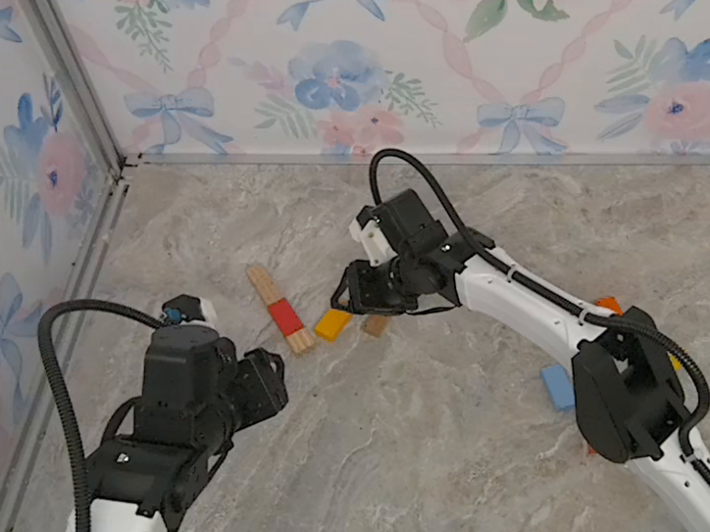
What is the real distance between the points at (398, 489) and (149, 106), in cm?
72.4
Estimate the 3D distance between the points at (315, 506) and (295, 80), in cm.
63.3
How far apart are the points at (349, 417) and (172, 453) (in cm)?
38.6
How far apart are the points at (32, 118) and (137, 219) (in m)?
0.21
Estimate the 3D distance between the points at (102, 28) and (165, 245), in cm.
33.1
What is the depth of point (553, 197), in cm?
119.0
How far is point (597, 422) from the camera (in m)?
0.68
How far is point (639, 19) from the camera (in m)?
1.07
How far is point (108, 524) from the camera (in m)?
0.53
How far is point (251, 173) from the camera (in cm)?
121.7
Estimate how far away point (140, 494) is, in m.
0.56
